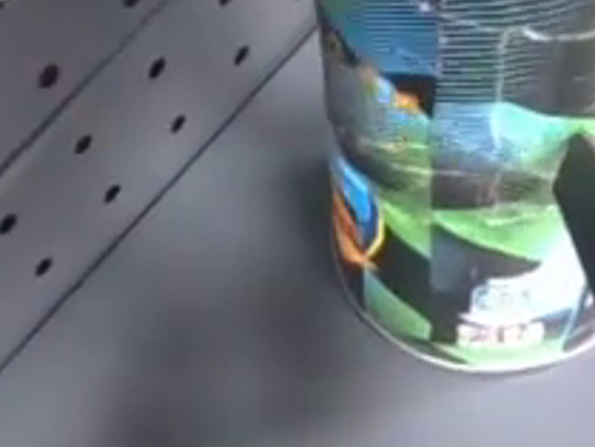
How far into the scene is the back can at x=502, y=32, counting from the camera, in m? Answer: approximately 0.141 m
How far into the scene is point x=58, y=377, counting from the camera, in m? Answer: approximately 0.228 m
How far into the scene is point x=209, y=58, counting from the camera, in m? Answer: approximately 0.233 m
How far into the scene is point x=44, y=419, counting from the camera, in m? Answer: approximately 0.224 m
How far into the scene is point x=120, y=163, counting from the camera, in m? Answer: approximately 0.223 m
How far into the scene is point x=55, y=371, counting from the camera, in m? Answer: approximately 0.229 m
